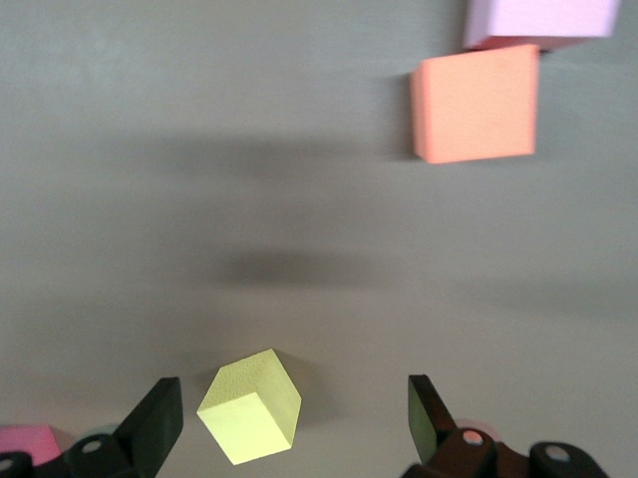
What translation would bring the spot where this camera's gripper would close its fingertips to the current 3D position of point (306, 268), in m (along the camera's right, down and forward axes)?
(-0.002, -0.036, 0.167)

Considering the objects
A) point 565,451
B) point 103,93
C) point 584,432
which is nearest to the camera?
point 565,451

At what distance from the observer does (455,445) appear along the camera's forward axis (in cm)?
10.2

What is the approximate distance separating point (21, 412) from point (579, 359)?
0.573m

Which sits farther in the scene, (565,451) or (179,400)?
(179,400)

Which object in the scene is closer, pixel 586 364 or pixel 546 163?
pixel 546 163

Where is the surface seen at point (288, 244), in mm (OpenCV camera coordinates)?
(-27, 3, 326)

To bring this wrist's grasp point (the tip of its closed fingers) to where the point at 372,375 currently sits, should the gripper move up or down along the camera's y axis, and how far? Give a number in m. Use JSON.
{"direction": "down", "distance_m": 0.067}

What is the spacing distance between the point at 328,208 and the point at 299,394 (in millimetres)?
190

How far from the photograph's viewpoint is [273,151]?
11.89 inches

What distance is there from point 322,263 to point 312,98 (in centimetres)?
13.2

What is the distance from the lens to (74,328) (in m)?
0.380

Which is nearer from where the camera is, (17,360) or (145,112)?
(145,112)

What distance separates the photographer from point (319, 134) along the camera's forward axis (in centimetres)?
29.4

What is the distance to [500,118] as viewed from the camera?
0.222m

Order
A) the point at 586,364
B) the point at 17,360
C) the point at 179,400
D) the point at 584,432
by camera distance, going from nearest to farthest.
the point at 179,400
the point at 586,364
the point at 584,432
the point at 17,360

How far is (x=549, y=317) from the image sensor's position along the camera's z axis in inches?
12.56

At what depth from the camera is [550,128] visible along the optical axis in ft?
0.900

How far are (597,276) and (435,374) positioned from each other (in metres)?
0.156

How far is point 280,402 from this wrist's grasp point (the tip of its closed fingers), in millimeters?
193

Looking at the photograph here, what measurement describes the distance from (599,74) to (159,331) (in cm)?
41.5

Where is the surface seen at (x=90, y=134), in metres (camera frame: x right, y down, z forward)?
(-0.190, -0.087, 0.314)

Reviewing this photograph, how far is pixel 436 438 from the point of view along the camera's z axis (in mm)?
113

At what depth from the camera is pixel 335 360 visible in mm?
358

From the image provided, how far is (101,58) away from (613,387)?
1.653 feet

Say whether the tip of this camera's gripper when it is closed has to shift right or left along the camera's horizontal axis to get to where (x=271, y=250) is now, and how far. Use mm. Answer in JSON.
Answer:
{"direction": "left", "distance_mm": 31}

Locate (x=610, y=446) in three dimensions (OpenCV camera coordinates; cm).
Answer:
(26.7, 19.0, 35.3)
